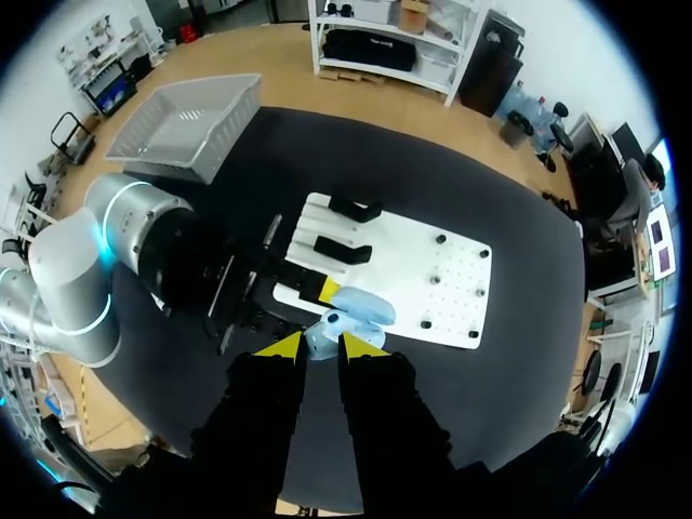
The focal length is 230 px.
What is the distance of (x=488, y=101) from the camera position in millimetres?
1266

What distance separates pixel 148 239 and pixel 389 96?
1.861 metres

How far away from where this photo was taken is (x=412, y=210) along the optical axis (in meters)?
0.320

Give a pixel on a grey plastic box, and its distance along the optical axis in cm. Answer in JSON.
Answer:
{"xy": [189, 129], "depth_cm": 39.2}

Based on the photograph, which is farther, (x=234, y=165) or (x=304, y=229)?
(x=234, y=165)

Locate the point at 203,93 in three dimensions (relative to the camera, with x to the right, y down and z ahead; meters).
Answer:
(-0.289, -0.361, 0.365)

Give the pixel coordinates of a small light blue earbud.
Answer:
[323, 333]

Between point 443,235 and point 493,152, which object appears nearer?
point 443,235

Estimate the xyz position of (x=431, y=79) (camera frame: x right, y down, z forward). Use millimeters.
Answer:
(802, -1381, 1304)

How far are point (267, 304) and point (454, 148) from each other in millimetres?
1563

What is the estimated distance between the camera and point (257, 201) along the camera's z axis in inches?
12.78

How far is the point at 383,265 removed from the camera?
0.960ft

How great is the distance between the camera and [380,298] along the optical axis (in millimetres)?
154

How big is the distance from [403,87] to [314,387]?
2.069 m

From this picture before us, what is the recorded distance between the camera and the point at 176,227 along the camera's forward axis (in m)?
0.114

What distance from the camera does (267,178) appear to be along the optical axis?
33.7 centimetres

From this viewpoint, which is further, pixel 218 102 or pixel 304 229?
pixel 218 102

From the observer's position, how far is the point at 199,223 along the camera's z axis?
0.133m

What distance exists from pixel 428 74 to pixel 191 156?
6.026 ft
